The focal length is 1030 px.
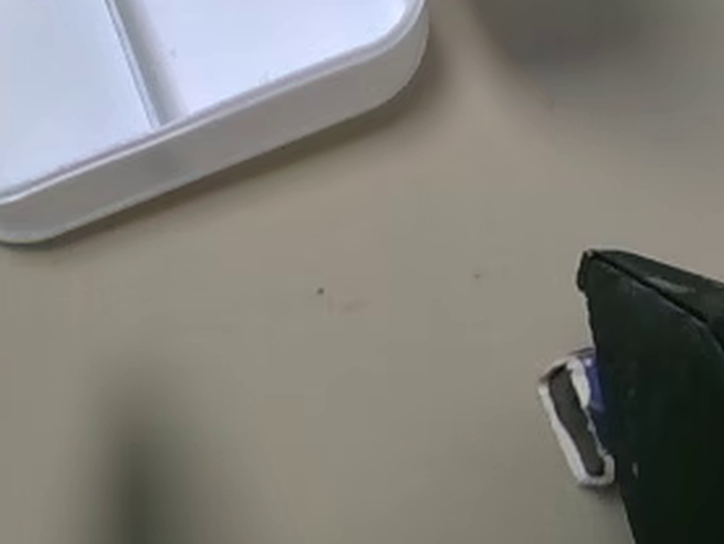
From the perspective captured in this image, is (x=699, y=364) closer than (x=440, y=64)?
Yes

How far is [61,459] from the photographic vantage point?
0.16 m

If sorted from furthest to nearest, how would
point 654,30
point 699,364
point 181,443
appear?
point 654,30, point 181,443, point 699,364

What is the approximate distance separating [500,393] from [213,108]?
0.06 m

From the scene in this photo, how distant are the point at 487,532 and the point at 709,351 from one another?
2.59 inches

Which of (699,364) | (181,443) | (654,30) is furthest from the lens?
(654,30)

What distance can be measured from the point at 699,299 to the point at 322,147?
8.2cm

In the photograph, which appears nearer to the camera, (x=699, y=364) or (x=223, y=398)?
(x=699, y=364)

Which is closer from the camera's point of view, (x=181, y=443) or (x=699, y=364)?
(x=699, y=364)

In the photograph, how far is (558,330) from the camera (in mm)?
167

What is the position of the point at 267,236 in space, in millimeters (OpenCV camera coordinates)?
(-16, -6, 170)

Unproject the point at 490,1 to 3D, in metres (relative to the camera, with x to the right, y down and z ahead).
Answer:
(0.022, -0.048, 0.186)

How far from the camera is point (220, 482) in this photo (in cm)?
15.7

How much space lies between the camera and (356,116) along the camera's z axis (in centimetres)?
17.8

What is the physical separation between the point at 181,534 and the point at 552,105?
0.09 meters

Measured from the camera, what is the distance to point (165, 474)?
0.514 feet

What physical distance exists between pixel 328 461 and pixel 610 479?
0.04 meters

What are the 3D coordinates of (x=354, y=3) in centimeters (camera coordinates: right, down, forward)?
(-0.2, -4.6, 17.5)

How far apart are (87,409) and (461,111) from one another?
8.0 centimetres

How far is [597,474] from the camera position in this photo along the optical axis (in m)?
0.16

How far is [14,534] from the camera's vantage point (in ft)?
0.50

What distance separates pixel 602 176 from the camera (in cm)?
17.5

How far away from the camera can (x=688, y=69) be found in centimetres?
18.3
